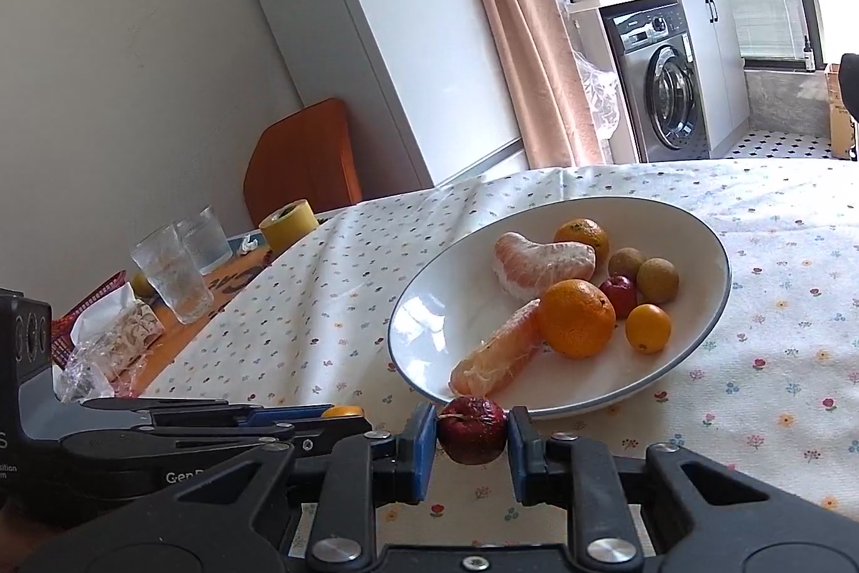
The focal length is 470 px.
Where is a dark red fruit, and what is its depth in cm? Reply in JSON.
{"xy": [470, 425], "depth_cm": 12.7}
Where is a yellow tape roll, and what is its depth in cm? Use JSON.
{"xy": [292, 223], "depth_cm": 60.4}
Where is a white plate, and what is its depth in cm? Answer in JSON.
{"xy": [456, 303], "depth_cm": 32.7}
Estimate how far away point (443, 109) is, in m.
1.08
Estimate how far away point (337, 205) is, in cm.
114.4
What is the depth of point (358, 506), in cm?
6.8
